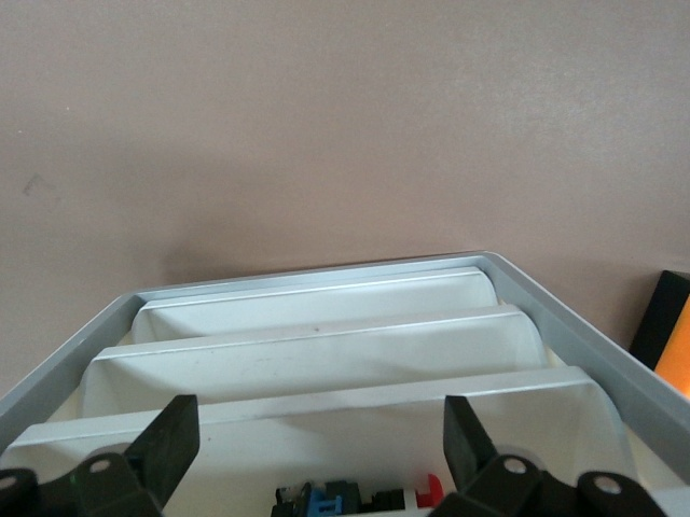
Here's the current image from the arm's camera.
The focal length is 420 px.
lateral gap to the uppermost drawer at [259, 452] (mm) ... left 30
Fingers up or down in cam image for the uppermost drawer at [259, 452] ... down
